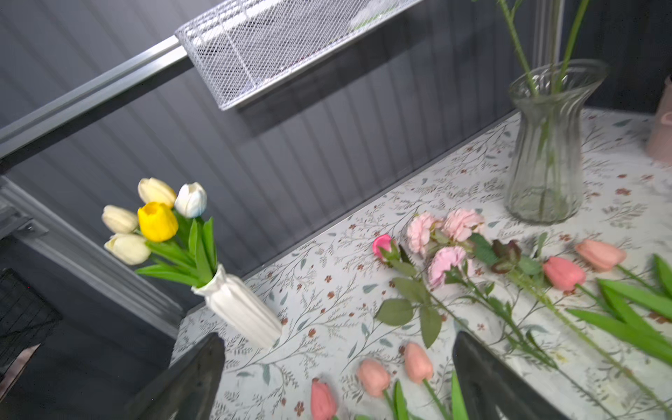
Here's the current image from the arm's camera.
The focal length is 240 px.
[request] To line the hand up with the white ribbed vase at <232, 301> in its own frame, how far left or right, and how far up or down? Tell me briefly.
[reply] Move 16.5 centimeters left and 20.3 centimeters down.
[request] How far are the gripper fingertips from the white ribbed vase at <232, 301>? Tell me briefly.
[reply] The white ribbed vase at <232, 301> is 33.6 centimeters away.
